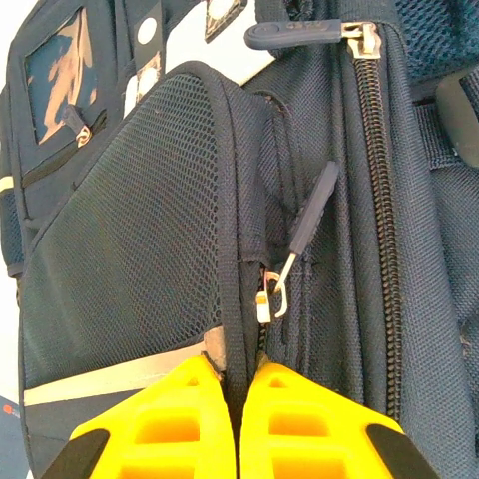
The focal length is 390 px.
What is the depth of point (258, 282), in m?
0.10
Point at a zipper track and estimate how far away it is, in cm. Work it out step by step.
Location: (367, 69)
Edge pixels: (367, 59), (400, 409)
Apparent size = sqrt((400 - 367)^2 + (409 - 59)^2) = 352 px
Real size: about 9.6 cm
Distance from the camera = focal length * real size / apparent size = 390 * 9.6 / 352 = 10.6 cm
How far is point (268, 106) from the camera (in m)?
0.12
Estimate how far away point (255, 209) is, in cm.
9.9
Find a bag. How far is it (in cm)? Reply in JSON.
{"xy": [153, 222], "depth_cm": 11.5}
